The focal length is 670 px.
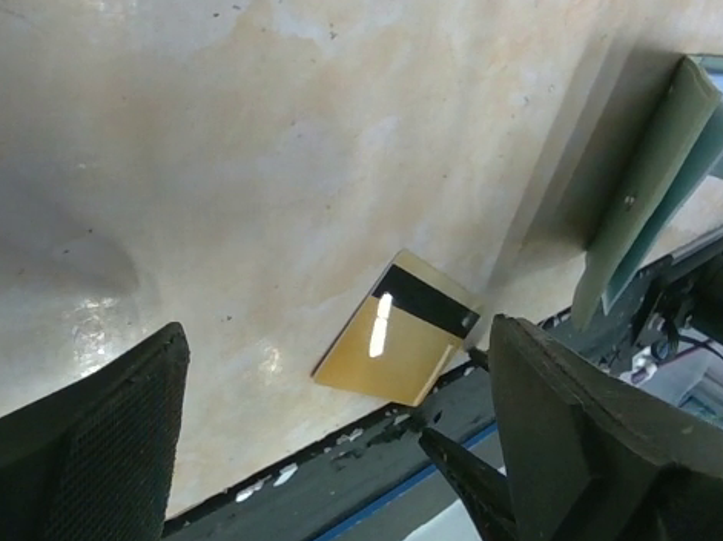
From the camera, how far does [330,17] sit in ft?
0.478

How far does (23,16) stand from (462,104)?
126 millimetres

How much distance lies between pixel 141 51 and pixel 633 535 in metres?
0.110

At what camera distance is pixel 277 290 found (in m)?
0.186

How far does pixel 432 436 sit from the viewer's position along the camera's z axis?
305mm

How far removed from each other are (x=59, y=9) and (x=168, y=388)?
0.069 meters

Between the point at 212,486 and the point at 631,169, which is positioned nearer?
the point at 212,486

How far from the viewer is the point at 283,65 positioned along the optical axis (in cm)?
14.4

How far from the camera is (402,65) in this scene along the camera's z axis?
0.170m

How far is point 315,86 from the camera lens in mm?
154

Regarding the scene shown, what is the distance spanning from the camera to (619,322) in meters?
0.450

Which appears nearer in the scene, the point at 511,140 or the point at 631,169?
the point at 511,140

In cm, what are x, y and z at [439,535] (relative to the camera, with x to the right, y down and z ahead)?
(4.7, 16.0, 40.5)

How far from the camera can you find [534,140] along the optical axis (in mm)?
240

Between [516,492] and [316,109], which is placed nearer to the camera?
[516,492]

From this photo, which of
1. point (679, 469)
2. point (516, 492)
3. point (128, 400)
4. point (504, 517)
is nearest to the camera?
point (679, 469)

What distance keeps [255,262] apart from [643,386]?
0.548 metres

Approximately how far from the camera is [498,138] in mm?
221

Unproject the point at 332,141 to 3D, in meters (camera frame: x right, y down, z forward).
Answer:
(-0.007, -0.033, 0.168)

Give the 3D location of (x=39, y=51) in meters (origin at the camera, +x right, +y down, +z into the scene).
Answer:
(-0.054, -0.037, 0.108)

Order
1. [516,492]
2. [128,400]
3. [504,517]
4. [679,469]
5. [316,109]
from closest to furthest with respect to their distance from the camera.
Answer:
[679,469] → [128,400] → [516,492] → [316,109] → [504,517]

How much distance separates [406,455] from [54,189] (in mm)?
233
